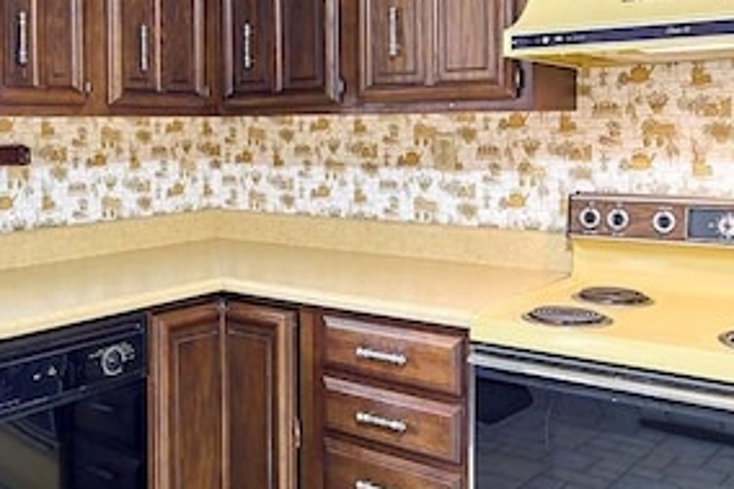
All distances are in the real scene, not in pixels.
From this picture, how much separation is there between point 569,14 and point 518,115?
59cm

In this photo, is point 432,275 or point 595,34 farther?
point 432,275

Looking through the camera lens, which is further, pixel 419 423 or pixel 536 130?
pixel 536 130

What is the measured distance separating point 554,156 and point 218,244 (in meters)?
1.25

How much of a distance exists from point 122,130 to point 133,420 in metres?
1.20

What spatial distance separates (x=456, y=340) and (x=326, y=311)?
1.29 ft

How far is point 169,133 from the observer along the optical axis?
3.50m

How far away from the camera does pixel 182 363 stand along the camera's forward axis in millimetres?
2629

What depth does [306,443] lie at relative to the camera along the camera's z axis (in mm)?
2607

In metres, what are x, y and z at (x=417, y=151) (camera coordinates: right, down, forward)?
(0.16, -0.29, 3.16)

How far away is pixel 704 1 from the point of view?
2179mm

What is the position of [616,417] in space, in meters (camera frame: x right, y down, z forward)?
(0.50, 0.35, 2.01)

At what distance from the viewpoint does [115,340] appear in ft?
7.89

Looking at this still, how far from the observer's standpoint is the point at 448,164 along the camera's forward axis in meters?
3.09

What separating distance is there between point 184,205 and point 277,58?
74 cm

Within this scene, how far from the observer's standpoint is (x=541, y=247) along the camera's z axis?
286 cm

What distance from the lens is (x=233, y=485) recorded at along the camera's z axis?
9.13ft

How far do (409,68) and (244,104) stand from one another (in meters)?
0.67

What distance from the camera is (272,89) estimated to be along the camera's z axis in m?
3.13

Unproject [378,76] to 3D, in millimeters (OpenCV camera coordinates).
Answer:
(29, -479, 2858)
